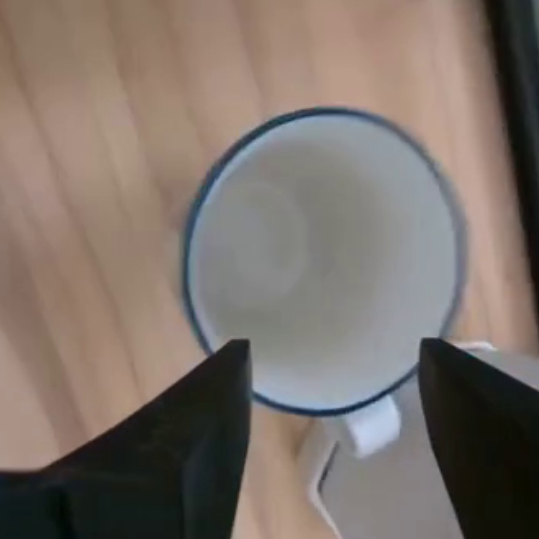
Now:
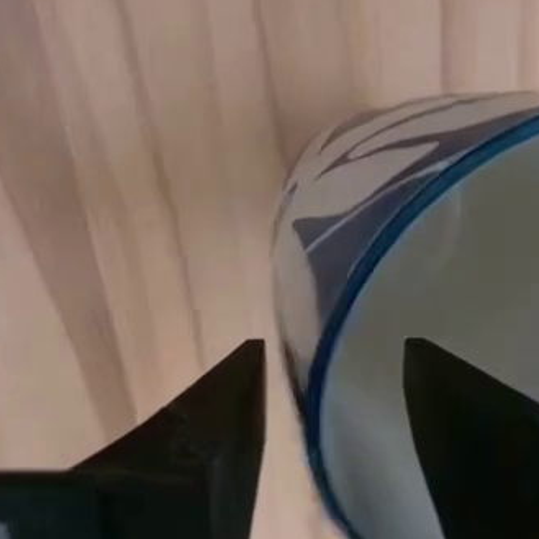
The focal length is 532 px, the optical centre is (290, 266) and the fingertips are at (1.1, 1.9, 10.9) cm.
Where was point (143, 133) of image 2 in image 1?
[68, 213]
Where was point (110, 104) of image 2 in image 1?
[41, 193]
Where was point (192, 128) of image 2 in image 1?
[103, 206]
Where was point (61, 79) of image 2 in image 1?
[3, 181]
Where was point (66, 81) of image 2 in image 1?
[7, 181]
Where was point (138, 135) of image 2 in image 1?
[64, 215]
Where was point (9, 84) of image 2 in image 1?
out of view
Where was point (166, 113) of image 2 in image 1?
[83, 198]
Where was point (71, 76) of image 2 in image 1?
[10, 177]
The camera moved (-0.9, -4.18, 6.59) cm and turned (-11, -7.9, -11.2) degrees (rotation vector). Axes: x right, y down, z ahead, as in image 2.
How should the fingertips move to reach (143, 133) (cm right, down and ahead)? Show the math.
Match in image 1: (68, 213)
Lens distortion: small
Without the rotation = (68, 213) rotated by (11, 7.9, 11.2) degrees = (166, 76)
Disparity in y = 76 - 133 = -57 px
Pixels from centre = 76 - 266 = -190 px
Depth = (focal length · move down - pixels from centre · move ahead) / disparity = (532 · (-4.18) - (-190) · 6.59) / (-57) = (-2223.76 - (-1252.1)) / (-57) = -971.66 / (-57) = 17.0 cm
Right of the camera = (x - centre x) · depth / focal length = (143 - 290) · 17.0 / 532 = -4.7 cm
Down from the camera = (y - centre y) · depth / focal length = (133 - 266) · 17.0 / 532 = -4.2 cm
From the fingertips = (right, down, depth) - fingertips = (-4.7, -4.2, 17.0) - (1.1, 1.9, 10.9) = (-5.8, -6.1, 6.1) cm
Between the fingers? no
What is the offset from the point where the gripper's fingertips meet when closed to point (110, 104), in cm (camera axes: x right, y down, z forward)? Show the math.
Match in image 1: (41, 193)
Lens distortion: small
Without the rotation = (41, 193) rotated by (11, 7.9, 11.2) degrees = (143, 51)
Disparity in y = 51 - 104 = -53 px
Pixels from centre = 51 - 266 = -215 px
Depth = (focal length · move down - pixels from centre · move ahead) / disparity = (532 · (-4.18) - (-215) · 6.59) / (-53) = (-2223.76 - (-1416.85)) / (-53) = -806.91 / (-53) = 15.2 cm
Right of the camera = (x - centre x) · depth / focal length = (110 - 290) · 15.2 / 532 = -5.1 cm
Down from the camera = (y - centre y) · depth / focal length = (104 - 266) · 15.2 / 532 = -4.6 cm
From the fingertips = (right, down, depth) - fingertips = (-5.1, -4.6, 15.2) - (1.1, 1.9, 10.9) = (-6.2, -6.5, 4.3) cm
Between the fingers? no
